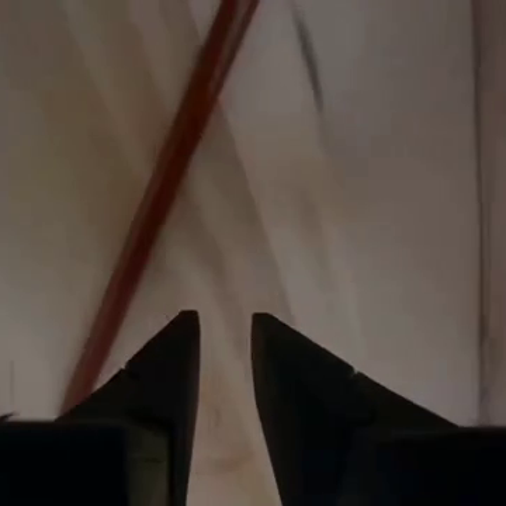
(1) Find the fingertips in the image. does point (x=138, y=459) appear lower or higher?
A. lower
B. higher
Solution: A
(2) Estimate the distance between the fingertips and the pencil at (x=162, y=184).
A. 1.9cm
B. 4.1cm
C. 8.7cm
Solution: B
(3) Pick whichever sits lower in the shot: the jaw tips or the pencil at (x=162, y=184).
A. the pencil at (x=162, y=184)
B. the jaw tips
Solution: B
